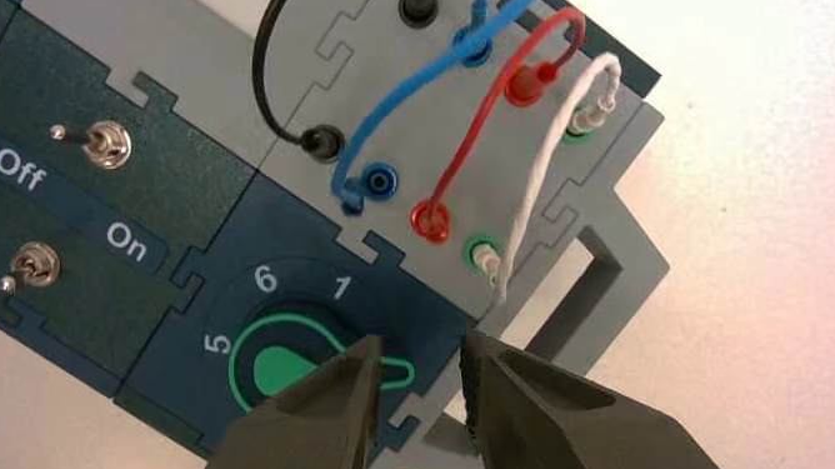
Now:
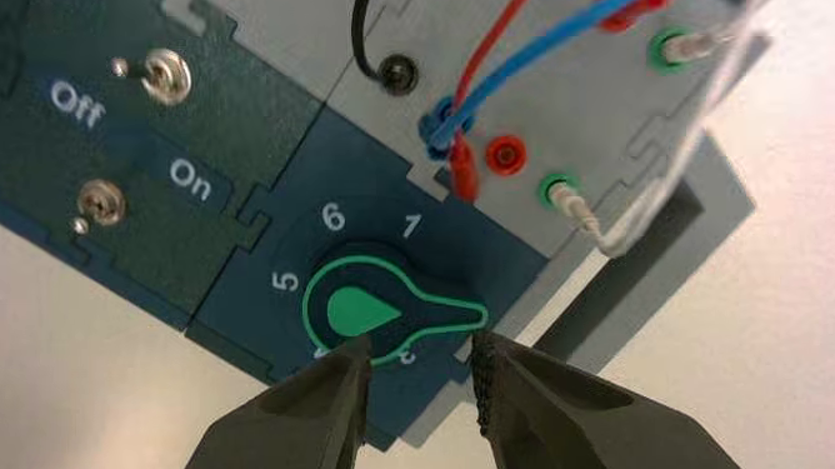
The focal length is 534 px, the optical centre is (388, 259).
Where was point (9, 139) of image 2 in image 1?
out of view
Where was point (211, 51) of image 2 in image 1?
[151, 121]
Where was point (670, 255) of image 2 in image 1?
[595, 315]
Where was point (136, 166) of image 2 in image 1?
[73, 229]
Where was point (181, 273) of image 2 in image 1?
[113, 336]
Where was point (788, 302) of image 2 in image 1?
[731, 370]
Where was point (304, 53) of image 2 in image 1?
[238, 123]
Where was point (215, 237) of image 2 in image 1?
[148, 298]
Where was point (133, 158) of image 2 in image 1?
[70, 221]
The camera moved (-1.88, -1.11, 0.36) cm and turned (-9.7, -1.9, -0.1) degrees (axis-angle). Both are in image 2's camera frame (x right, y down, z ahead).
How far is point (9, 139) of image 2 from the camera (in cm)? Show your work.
Match in image 1: out of view, so can't triangulate
Estimated depth ≈ 18.8 cm
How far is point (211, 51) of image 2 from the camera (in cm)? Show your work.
Match in image 1: (151, 121)
Lens distortion: small
Corrected for the turn = (151, 121) rotated by (9.7, 1.9, 0.1) degrees = (159, 22)
Shift in x = 159 − 211 = -52 px
Pixels from centre = 159 − 388 = -229 px
Depth = (focal length × move right − pixels from centre × move ahead) / shift = (534 × (-1.88) − (-229) × 0.36) / (-52) = (-1003.92 − (-82.44)) / (-52) = -921.48 / (-52) = 17.7 cm
